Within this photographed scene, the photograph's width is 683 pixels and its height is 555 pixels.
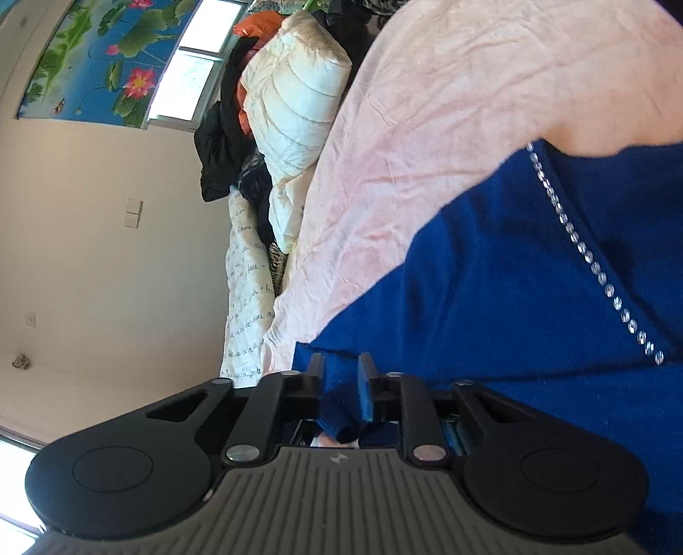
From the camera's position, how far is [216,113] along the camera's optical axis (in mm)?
808

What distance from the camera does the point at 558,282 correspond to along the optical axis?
13.8 centimetres

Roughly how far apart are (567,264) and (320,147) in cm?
51.8

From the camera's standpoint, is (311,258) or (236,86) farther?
(236,86)

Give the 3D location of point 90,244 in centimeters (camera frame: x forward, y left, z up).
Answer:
(152.2, 153.9, 25.5)

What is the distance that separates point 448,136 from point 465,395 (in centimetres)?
23.5

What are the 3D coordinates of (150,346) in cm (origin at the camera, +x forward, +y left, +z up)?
(182.4, 124.7, -40.8)

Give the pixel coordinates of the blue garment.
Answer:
[491,265]

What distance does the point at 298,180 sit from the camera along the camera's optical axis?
1.981 ft

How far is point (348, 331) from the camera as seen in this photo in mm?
335

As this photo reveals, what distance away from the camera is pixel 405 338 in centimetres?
24.7

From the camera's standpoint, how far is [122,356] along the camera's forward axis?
174.5 cm

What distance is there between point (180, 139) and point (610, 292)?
2.061 meters

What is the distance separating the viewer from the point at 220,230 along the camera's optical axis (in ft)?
6.097

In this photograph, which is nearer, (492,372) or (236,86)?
(492,372)

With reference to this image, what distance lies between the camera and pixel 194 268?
1.852 m

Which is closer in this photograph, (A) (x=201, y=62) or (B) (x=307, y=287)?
(B) (x=307, y=287)

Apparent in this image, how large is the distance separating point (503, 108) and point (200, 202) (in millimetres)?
1889
